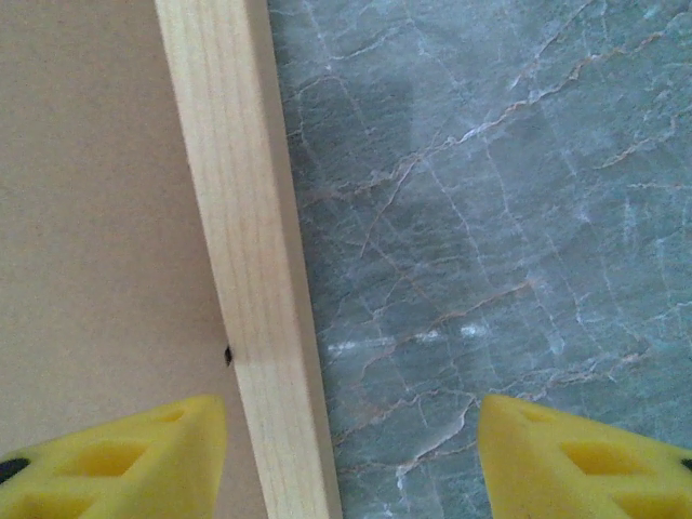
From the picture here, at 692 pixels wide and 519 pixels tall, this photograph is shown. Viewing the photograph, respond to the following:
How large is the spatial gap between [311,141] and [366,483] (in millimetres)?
121

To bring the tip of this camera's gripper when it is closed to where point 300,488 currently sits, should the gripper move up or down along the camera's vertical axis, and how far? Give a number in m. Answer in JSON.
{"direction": "down", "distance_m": 0.036}

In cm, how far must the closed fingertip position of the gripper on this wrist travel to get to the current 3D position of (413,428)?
6.0

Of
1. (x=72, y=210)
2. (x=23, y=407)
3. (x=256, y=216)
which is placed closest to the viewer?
(x=256, y=216)

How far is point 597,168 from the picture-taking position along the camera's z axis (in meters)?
0.12

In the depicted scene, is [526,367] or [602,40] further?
[526,367]

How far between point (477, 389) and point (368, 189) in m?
0.08

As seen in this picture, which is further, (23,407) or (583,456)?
(23,407)

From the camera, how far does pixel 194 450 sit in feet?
0.26

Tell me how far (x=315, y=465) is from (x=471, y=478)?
0.204ft

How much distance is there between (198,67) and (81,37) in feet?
0.15

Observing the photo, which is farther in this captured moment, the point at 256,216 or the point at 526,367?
the point at 526,367

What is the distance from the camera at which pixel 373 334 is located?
0.13 m

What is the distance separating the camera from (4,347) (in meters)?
0.14

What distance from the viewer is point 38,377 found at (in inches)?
5.71

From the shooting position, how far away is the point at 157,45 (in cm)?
11.1

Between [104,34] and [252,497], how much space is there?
0.516 ft

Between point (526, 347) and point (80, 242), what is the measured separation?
144 mm

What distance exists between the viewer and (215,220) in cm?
10.5

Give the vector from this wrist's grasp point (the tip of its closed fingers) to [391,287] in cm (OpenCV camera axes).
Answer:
(1.2, -2.6, 3.5)

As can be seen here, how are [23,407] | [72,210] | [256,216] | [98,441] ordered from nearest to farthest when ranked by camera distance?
[98,441] → [256,216] → [72,210] → [23,407]

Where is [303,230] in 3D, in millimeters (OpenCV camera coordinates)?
(-14, -7, 123)

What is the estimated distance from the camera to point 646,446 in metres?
0.07

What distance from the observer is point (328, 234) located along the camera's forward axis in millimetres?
123

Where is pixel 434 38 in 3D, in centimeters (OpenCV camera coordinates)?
(2.1, -5.5, 10.7)

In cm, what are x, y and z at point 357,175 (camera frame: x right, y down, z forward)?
(0.2, -2.2, 11.8)

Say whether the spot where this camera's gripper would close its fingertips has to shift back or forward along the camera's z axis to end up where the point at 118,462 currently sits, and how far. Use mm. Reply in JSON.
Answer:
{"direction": "back", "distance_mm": 20}
